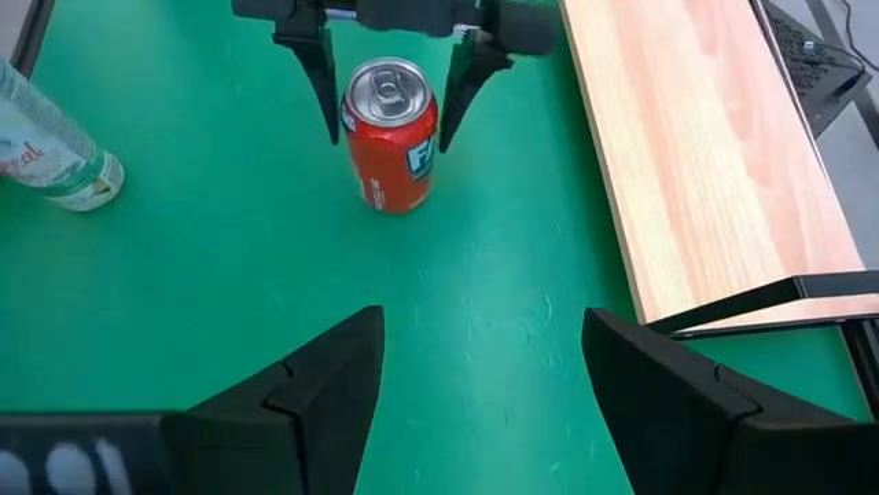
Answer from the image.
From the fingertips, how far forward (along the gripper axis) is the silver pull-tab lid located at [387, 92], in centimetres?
~21.1 centimetres

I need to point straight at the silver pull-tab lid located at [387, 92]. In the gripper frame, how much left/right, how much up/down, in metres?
left 0.048 metres, up 0.051 metres

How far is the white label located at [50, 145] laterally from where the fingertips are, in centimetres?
left 27.8 centimetres

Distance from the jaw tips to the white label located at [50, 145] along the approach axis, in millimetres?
~207 millimetres

